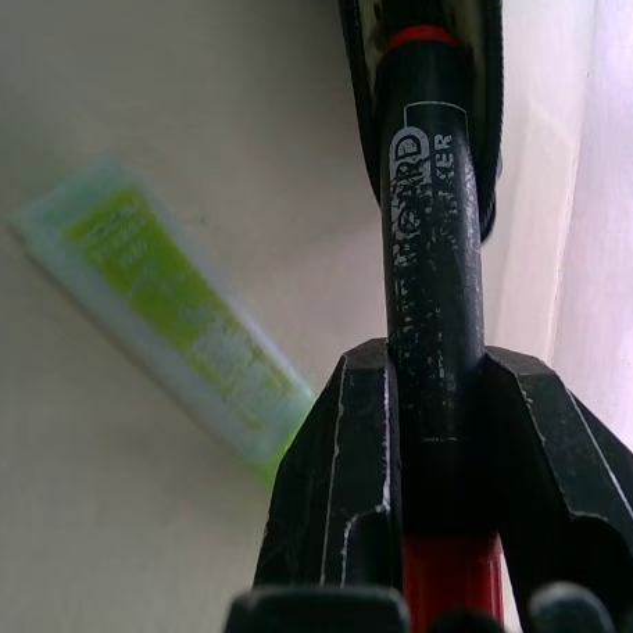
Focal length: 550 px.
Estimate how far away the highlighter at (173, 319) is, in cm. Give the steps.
True size ≈ 2.4 cm
Endpoints: (136, 357), (211, 281)
Size in pixels = √((211 - 136)² + (357 - 281)²) = 107 px
Distance from the camera = focal length × true size / size in pixels = 550 × 2.4 / 107 = 12.3 cm
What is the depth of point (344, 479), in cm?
6.0
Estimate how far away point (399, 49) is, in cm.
10.7
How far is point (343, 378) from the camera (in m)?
0.076
